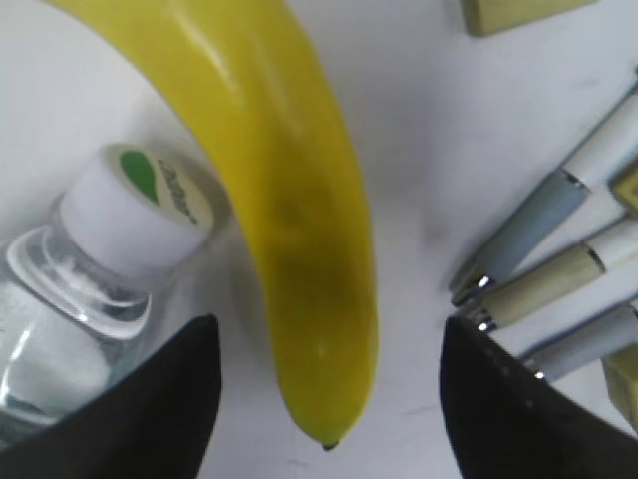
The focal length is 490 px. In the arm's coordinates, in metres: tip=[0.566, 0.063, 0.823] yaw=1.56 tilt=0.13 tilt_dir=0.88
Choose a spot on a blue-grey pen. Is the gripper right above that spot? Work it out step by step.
Blue-grey pen: pixel (610, 147)
Going straight down, the gripper lands at: (313, 256)
Offset right in the image ~ 0.096 m
Offset up in the image ~ 0.037 m
Image right, in the arm's axes = (cos(yaw), sin(yaw)) = (cos(1.56), sin(1.56)) = (0.011, 1.000)
Image up, in the arm's axes = (-sin(yaw), cos(yaw)) = (-1.000, 0.011)
Move = offset right * image right + offset up * image up = 0.096 * (0.011, 1.000) + 0.037 * (-1.000, 0.011) = (-0.036, 0.096) m
Target = tip + move = (0.566, 0.063) + (-0.036, 0.096) = (0.530, 0.159) m
Length of the move = sqrt((-0.036)**2 + 0.096**2) = 0.103 m
Lined up (within 0.02 m)? 0.103 >= 0.02, so no
